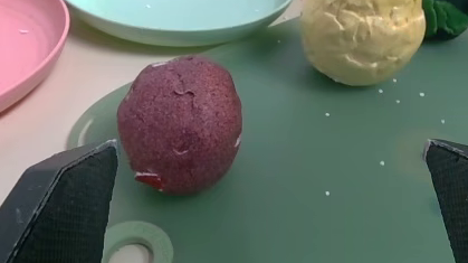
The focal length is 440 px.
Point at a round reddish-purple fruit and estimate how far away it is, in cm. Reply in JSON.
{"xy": [181, 109], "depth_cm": 17.9}
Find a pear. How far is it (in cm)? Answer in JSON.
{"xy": [362, 13], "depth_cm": 23.8}
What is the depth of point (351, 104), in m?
0.263
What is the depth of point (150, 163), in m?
0.183
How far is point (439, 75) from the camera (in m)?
0.295
